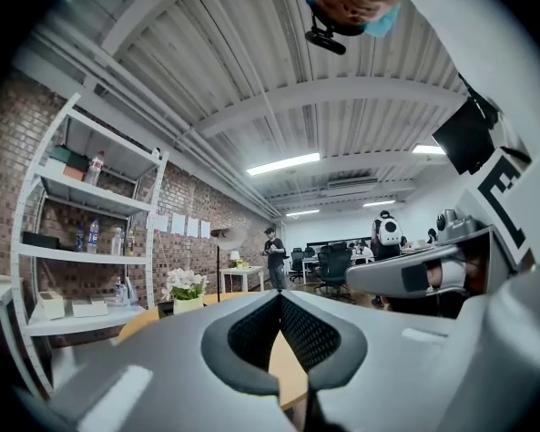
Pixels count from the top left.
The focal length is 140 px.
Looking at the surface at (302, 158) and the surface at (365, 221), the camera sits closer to the surface at (302, 158).
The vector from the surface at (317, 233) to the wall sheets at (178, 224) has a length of 456 centimetres.
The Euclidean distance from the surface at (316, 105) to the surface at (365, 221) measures 446 centimetres.
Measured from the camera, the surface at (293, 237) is 535 centimetres away.
